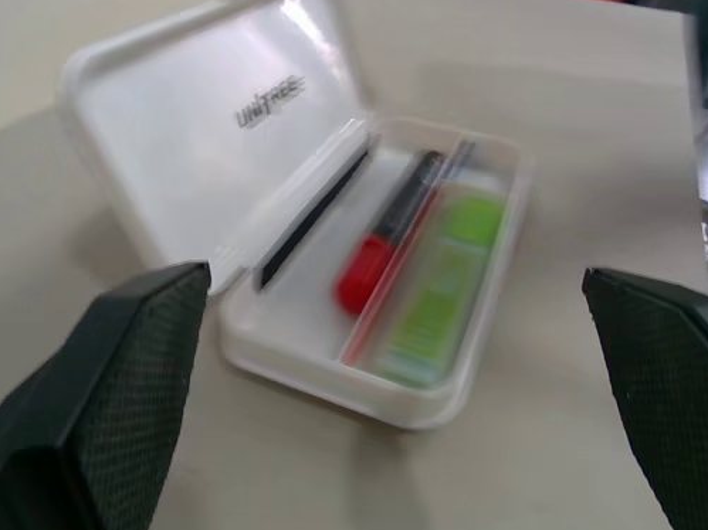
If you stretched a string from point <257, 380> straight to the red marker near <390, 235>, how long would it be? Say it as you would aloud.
Eight centimetres

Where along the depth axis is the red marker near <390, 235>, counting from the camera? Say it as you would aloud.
Twenty-four centimetres

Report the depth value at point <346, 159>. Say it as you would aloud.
Twenty-nine centimetres

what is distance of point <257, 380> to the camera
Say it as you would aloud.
Nineteen centimetres

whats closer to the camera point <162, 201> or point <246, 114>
Point <162, 201>

